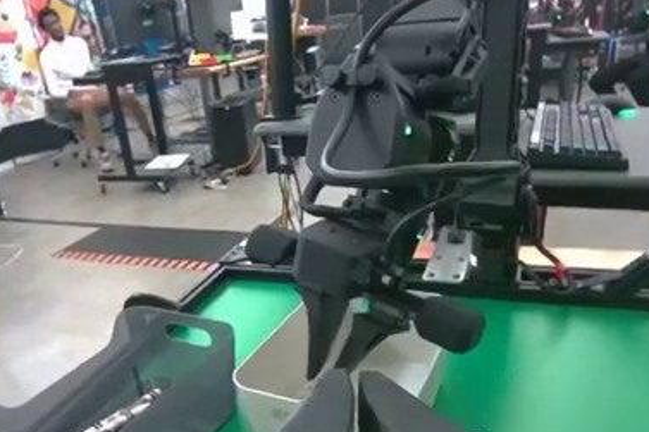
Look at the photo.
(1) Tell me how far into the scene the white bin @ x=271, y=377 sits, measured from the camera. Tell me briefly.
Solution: Roughly 19.3 inches from the viewpoint.
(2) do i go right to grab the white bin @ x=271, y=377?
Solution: No
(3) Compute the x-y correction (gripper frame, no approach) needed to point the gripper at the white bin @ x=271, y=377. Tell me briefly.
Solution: Move the gripper 1.6 inches left and 7.0 inches down.
